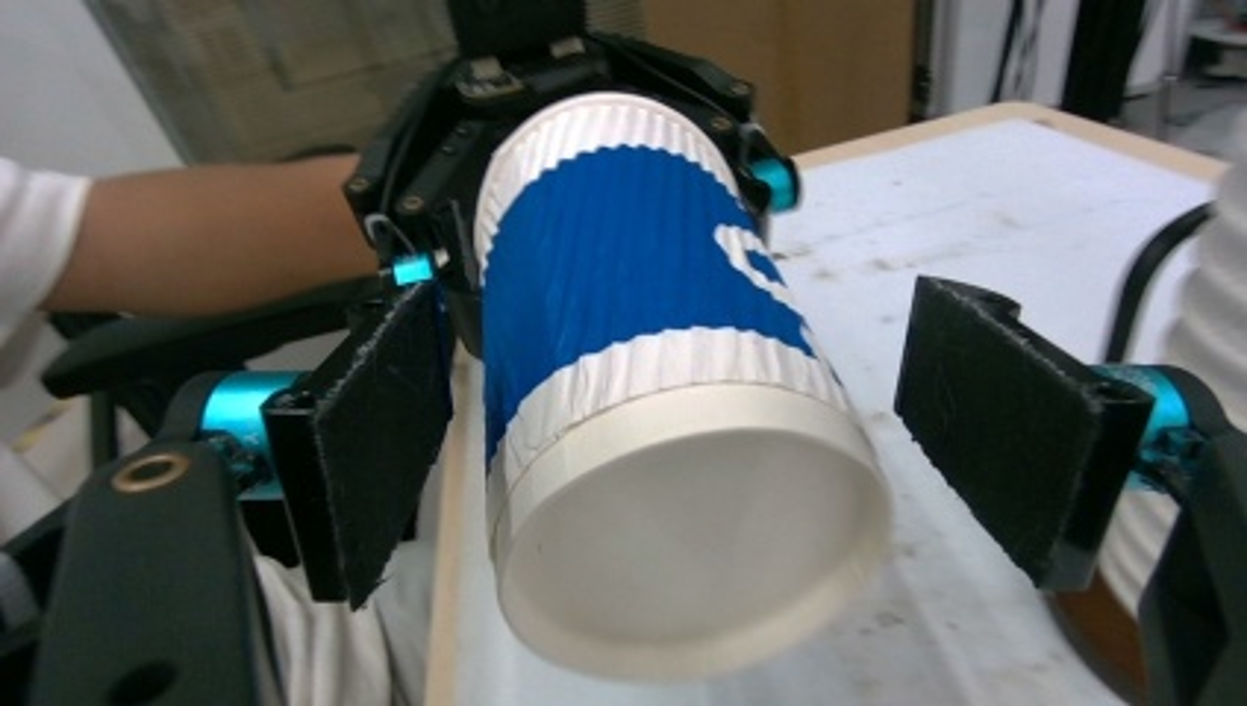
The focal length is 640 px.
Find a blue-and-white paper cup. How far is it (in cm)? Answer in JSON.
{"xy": [689, 513], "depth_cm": 9.1}
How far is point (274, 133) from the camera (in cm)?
211.1
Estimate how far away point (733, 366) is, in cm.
9.0
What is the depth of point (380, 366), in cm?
7.9
